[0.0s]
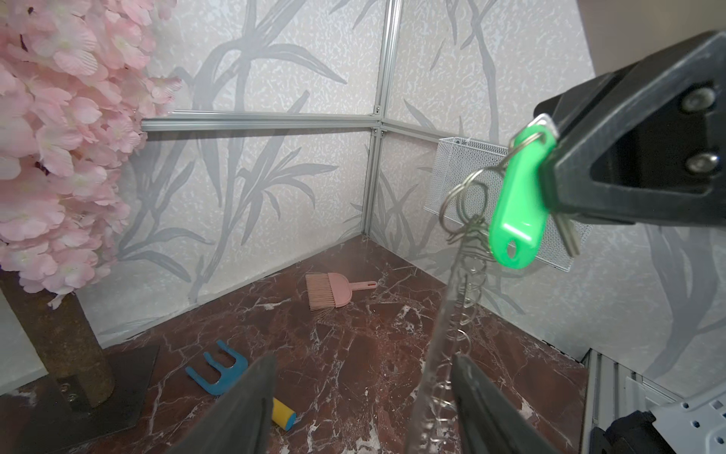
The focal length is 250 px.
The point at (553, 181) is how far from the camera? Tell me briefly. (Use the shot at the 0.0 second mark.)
3.4in.
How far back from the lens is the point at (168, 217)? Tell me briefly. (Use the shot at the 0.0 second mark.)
20.7in, roughly.
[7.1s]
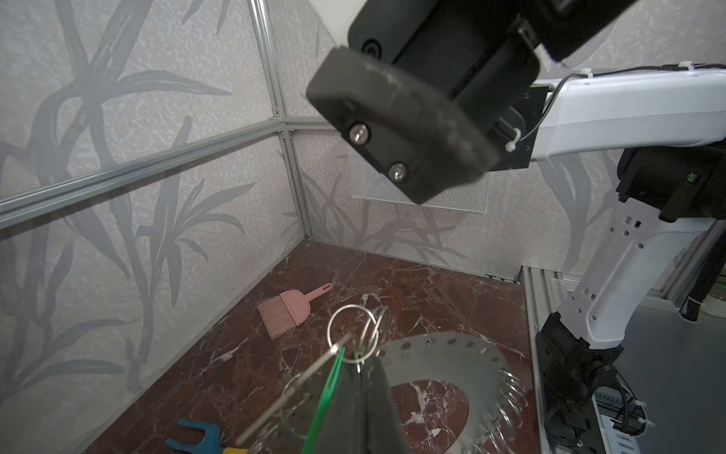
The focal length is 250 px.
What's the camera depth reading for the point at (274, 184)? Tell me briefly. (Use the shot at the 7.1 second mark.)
Roughly 33.1in.
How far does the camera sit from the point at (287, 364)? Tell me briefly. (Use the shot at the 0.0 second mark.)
Roughly 19.5in.
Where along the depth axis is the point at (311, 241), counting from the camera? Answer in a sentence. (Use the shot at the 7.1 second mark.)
That's 36.5in.
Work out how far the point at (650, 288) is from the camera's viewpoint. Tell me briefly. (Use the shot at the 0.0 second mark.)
Depth: 20.7in.
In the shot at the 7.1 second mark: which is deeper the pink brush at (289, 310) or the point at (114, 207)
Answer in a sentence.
I'd go with the pink brush at (289, 310).
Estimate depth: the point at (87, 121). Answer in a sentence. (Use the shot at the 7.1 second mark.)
That's 17.1in.
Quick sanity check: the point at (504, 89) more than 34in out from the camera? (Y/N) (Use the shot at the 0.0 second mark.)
N
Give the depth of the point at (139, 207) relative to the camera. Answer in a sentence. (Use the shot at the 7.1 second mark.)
I'd estimate 20.3in.
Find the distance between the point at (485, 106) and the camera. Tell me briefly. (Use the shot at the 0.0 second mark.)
Looks like 25.6in.
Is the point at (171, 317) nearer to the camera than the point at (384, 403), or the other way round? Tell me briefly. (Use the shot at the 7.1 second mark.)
The point at (384, 403), it seems.
